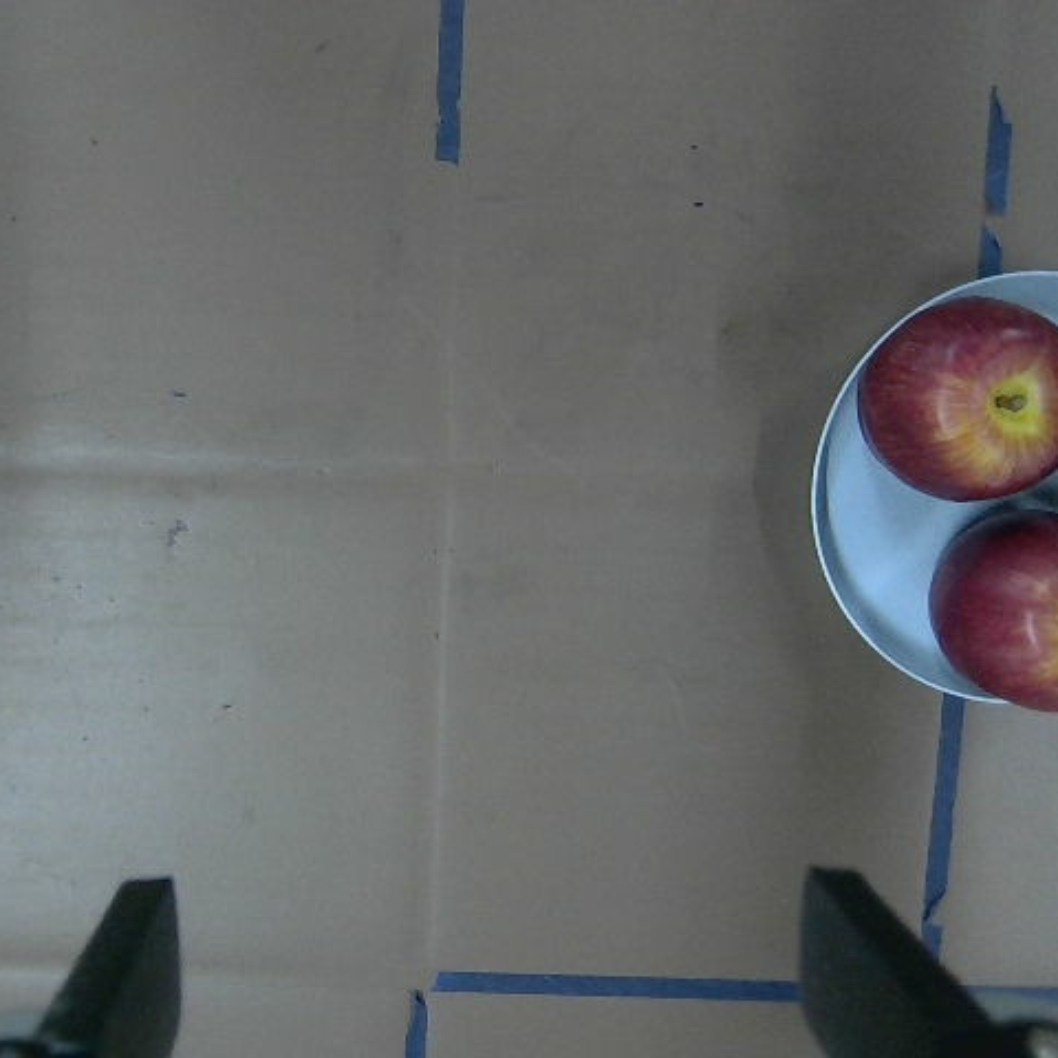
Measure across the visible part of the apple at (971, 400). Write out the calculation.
Real size ≈ 7.6 cm
Endpoints: (926, 491), (1018, 307)
Size in pixels = √((1018 - 926)² + (491 - 307)²) = 206 px
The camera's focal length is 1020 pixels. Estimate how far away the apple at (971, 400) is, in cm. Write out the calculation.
Distance from the camera = focal length × real size / size in pixels = 1020 × 7.6 / 206 = 37.6 cm
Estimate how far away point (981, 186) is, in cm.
43.8
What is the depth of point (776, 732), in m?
0.463
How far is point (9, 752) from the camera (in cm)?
46.5
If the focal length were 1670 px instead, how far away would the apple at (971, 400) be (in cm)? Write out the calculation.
Distance from the camera = focal length × real size / size in pixels = 1670 × 7.6 / 206 = 61.6 cm
